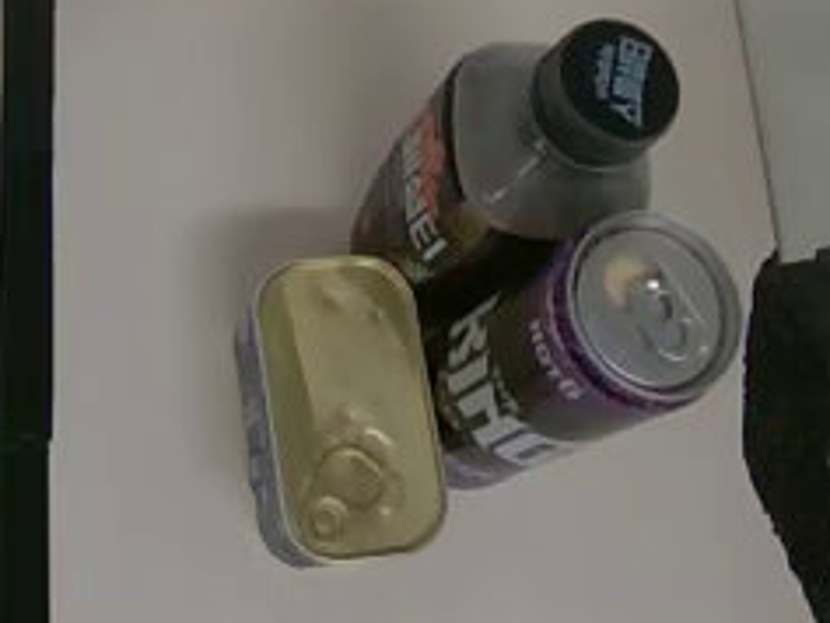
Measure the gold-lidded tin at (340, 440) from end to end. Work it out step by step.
Physical span ≈ 9.7 cm
Endpoints: (315, 262), (357, 556)
Span in pixels = sqrt((357 - 315)^2 + (556 - 262)^2) = 297 px
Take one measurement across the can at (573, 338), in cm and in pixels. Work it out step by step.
Physical span ≈ 5.1 cm
Endpoints: (545, 267), (611, 432)
Span in pixels = sqrt((611 - 545)^2 + (432 - 267)^2) = 178 px
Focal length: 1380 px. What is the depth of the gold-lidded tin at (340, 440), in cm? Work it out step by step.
Depth = focal length * physical span / span in pixels = 1380 * 9.7 / 297 = 45.1 cm
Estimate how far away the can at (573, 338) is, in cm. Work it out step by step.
Depth = focal length * physical span / span in pixels = 1380 * 5.1 / 178 = 39.5 cm
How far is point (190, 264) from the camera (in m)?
0.50
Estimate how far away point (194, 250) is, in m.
0.51
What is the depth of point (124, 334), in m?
0.49
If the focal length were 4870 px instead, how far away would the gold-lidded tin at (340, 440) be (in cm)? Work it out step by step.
Depth = focal length * physical span / span in pixels = 4870 * 9.7 / 297 = 159.1 cm
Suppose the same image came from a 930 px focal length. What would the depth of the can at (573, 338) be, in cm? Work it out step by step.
Depth = focal length * physical span / span in pixels = 930 * 5.1 / 178 = 26.6 cm
